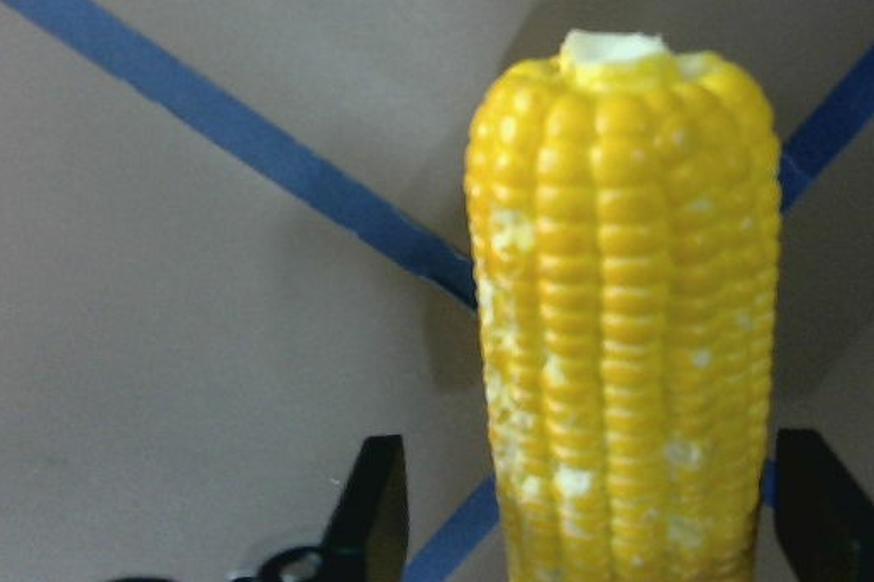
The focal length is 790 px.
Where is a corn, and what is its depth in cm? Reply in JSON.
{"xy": [620, 159], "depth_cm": 10.3}
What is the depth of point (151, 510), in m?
0.179
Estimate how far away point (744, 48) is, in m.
0.146
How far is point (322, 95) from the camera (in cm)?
14.8
